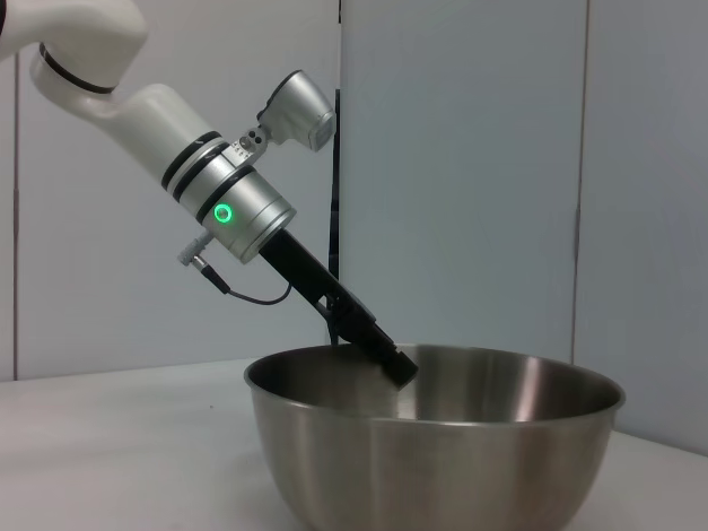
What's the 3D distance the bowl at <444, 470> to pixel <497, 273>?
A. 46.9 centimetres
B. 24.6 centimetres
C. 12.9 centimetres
A
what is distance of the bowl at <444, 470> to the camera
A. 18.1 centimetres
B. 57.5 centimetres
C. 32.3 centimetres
C
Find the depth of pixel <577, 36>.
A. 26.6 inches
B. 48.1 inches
A
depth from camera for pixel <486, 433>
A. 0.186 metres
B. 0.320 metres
B
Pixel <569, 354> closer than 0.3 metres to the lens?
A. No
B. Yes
A
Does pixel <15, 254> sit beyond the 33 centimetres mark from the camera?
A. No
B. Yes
B
